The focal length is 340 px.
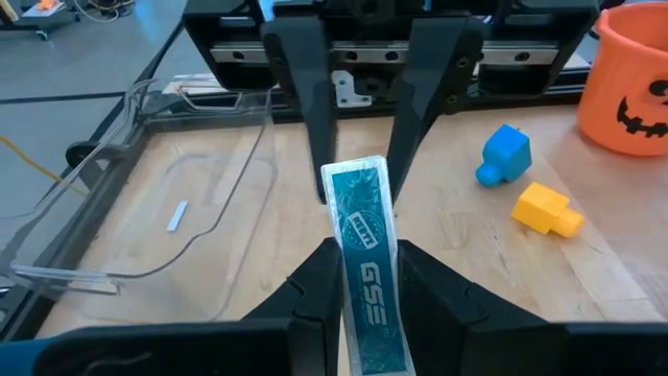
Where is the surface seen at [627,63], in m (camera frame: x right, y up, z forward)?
(0.299, 0.132, 0.344)

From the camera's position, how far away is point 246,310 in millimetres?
302

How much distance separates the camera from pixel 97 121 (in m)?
2.13

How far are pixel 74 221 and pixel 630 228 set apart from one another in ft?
1.92

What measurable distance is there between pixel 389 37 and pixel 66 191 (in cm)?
42.1

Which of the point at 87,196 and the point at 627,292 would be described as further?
the point at 87,196

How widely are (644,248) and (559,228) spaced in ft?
0.27

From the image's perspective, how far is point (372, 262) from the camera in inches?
3.87

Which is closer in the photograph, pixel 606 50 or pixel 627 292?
pixel 627 292

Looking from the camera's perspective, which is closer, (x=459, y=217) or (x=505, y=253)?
(x=505, y=253)

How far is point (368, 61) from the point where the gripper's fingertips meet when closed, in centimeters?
10.2

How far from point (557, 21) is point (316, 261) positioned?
150 millimetres

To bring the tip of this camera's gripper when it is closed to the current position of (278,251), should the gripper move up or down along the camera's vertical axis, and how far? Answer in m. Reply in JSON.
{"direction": "down", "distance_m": 0.042}

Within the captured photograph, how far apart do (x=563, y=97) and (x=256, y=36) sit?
19.30 inches

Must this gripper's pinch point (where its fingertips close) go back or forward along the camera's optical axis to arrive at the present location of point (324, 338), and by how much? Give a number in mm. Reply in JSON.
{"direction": "back", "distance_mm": 53}

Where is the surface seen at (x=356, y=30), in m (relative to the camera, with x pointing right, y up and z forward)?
(0.009, 0.076, 0.160)

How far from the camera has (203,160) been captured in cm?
45.3

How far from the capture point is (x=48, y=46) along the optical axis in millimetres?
3032

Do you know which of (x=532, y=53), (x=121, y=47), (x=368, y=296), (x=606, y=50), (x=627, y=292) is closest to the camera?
(x=368, y=296)

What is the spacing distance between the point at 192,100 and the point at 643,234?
0.59 metres

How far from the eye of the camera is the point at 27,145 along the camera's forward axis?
198.7 cm

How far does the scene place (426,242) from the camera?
341 mm

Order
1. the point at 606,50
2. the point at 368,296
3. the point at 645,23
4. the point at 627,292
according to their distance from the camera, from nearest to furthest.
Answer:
the point at 368,296 < the point at 627,292 < the point at 606,50 < the point at 645,23

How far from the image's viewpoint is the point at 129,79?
248.4 cm

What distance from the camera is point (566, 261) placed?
31.6 cm

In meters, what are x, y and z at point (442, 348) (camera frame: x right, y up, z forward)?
(0.021, -0.031, 0.067)

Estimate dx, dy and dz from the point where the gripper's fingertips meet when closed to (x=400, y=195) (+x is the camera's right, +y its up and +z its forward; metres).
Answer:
(0.063, 0.014, 0.278)
